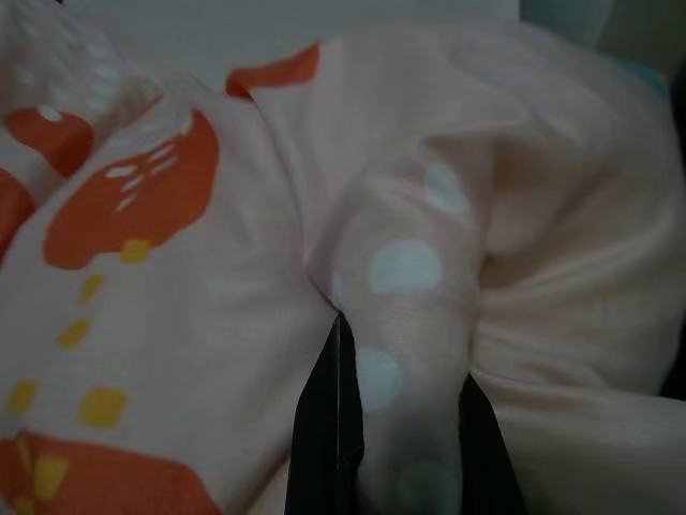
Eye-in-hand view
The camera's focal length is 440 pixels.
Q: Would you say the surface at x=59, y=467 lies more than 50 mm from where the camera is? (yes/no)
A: Yes
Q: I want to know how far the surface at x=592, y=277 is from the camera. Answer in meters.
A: 0.10
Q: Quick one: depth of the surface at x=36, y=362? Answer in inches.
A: 4
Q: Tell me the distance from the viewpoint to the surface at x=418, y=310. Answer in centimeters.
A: 7
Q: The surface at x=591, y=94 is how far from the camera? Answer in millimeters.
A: 107
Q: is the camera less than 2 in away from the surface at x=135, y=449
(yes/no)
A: No
